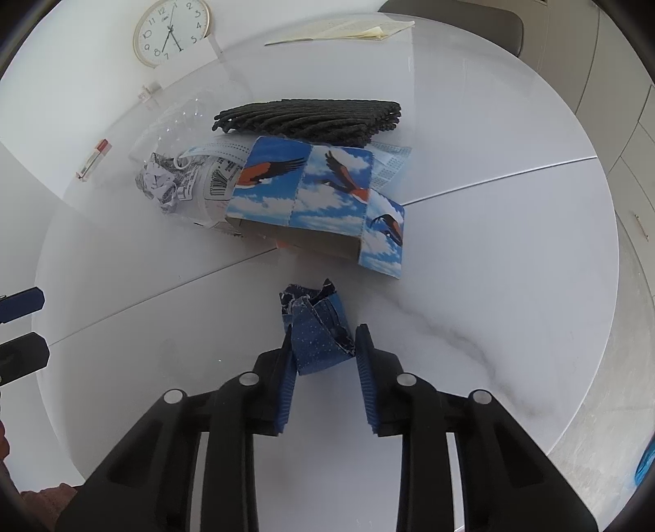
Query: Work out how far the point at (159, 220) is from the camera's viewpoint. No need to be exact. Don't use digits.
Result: twenty-one centimetres
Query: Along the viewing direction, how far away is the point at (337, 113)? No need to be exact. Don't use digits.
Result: fourteen centimetres
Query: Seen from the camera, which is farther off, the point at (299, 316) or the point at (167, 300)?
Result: the point at (167, 300)
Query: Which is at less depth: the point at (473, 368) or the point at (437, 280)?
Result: the point at (473, 368)
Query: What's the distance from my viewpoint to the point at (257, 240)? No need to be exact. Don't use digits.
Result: seventeen centimetres
